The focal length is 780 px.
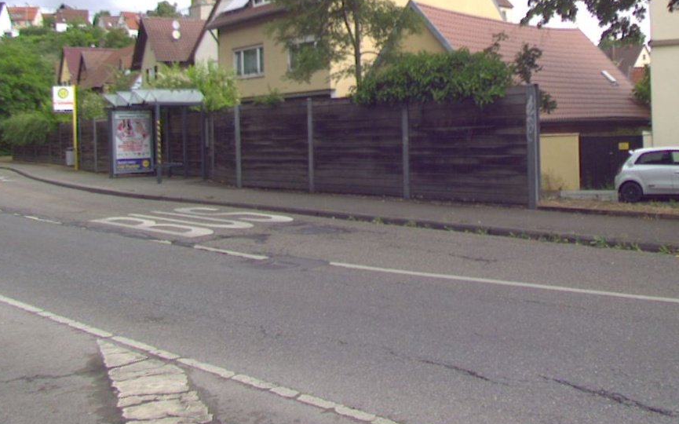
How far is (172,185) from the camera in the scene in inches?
909

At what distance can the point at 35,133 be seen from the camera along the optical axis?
4187cm

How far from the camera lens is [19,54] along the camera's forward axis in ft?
170

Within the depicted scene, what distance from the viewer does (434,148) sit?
14.7 m

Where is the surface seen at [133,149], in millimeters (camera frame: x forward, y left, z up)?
(26943, 6920, 2077)

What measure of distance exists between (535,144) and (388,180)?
12.1 ft

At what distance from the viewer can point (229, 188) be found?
20.9 metres

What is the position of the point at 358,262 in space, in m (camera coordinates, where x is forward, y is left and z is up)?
(9.68, -0.25, -0.59)

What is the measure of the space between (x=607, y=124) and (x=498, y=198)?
18.9m

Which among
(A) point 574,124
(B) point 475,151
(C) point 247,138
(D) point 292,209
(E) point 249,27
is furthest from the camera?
(E) point 249,27

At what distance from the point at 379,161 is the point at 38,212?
26.2ft

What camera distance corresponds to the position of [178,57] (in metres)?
56.8

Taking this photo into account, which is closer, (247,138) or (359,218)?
(359,218)

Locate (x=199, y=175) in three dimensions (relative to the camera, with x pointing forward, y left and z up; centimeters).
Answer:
(2493, 435, 113)

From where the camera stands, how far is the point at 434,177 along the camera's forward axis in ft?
48.5

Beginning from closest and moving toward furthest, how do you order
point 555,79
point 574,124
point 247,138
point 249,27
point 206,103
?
point 247,138, point 206,103, point 574,124, point 555,79, point 249,27

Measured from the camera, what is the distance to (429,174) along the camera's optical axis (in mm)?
14852

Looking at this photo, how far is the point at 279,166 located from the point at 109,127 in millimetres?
13229

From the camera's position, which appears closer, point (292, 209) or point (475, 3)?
point (292, 209)

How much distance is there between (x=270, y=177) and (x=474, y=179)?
20.8 ft

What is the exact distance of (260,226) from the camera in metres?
13.6

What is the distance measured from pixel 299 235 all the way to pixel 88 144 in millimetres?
21659

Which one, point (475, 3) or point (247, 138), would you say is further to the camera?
point (475, 3)
